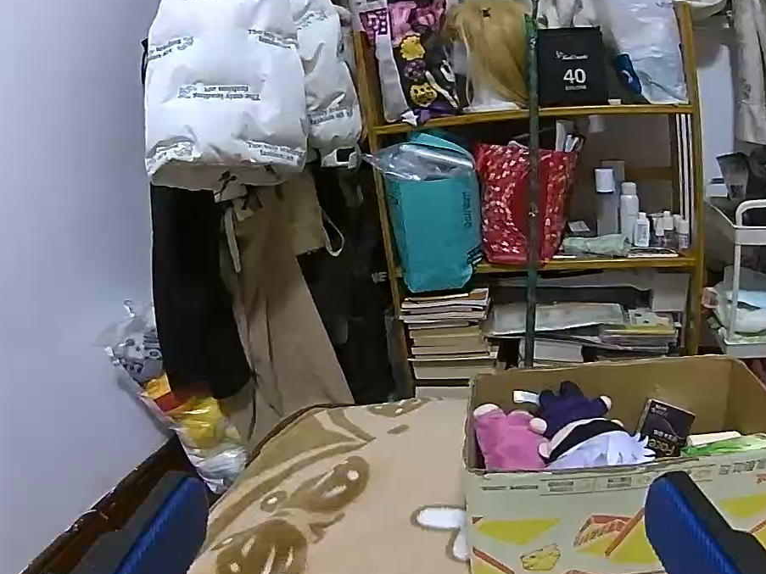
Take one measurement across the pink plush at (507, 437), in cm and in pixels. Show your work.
Actual span ≈ 5.4 cm
Edges: (474, 437), (544, 437)
Span in the image = 544 − 474 = 70 px
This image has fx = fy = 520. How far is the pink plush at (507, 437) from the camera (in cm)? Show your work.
Distance from the camera = focal length × actual span / span in the image = 520 × 5.4 / 70 = 40.1 cm
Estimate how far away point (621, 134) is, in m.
1.186
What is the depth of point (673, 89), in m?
0.889
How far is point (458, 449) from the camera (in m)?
0.525
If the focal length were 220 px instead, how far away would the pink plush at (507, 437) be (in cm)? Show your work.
Distance from the camera = focal length × actual span / span in the image = 220 × 5.4 / 70 = 17.0 cm
